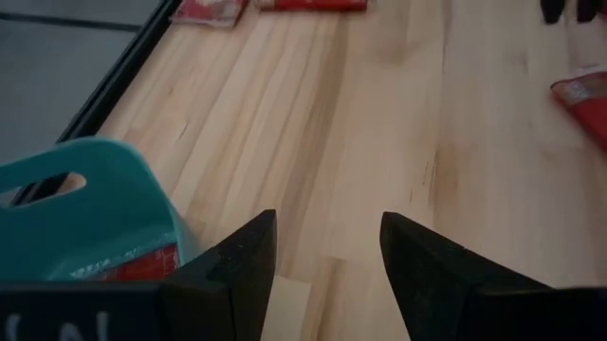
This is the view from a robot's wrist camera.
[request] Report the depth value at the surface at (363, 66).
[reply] Approximately 37.3 centimetres
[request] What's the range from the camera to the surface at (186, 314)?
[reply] Approximately 4.0 centimetres
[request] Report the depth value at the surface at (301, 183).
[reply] Approximately 30.4 centimetres
